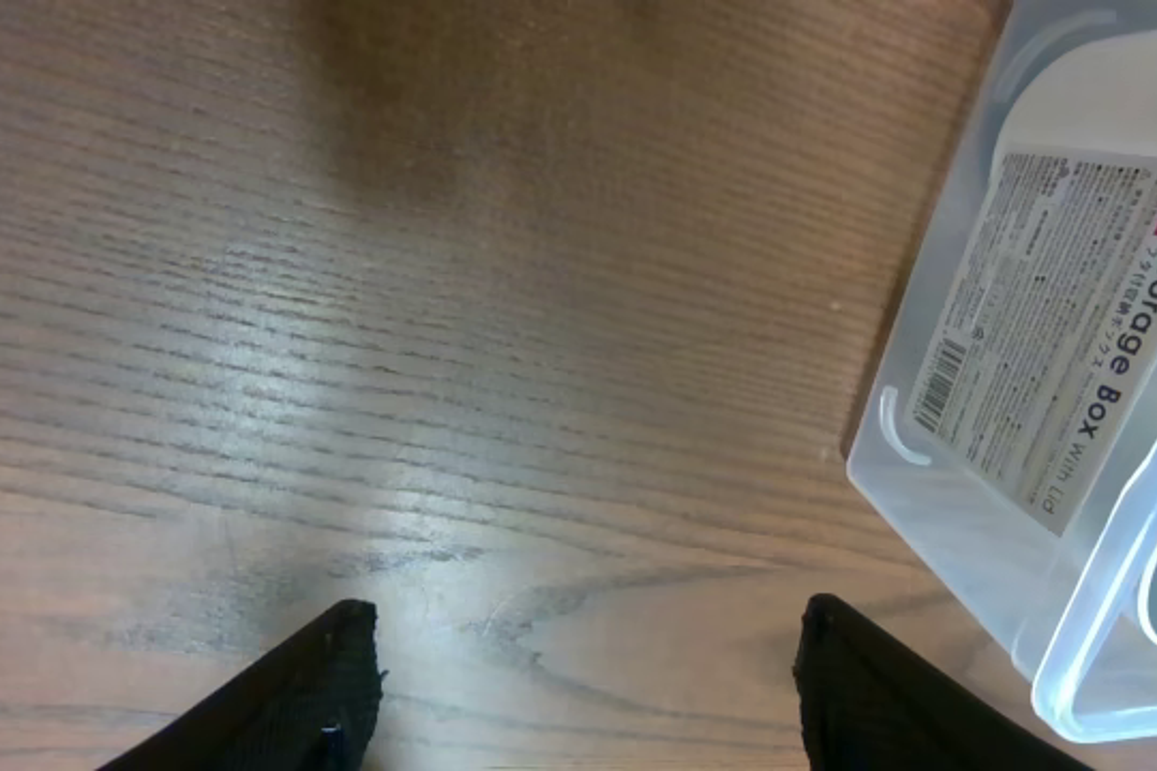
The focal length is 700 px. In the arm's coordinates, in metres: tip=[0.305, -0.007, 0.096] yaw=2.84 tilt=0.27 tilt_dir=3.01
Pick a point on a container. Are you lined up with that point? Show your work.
Container: at (1050, 459)
Where the gripper would land: (474, 359)
Error right in the picture ≈ 0.108 m
Error up in the picture ≈ 0.000 m
Picture right, in the arm's axes = (cos(yaw), sin(yaw)) = (cos(2.84), sin(2.84)) = (-0.955, 0.297)
Picture up, in the arm's axes = (-sin(yaw), cos(yaw)) = (-0.297, -0.955)
Move = error right * picture right + error up * picture up = 0.108 * (-0.955, 0.297) + 0.000 * (-0.297, -0.955) = (-0.103, 0.032) m
Target = tip + move = (0.305, -0.007) + (-0.103, 0.032) = (0.202, 0.025) m
Distance to move = sqrt((-0.103)^2 + 0.032^2) = 0.108 m
Lined up (within 0.02 m)? 0.108 >= 0.02, so no
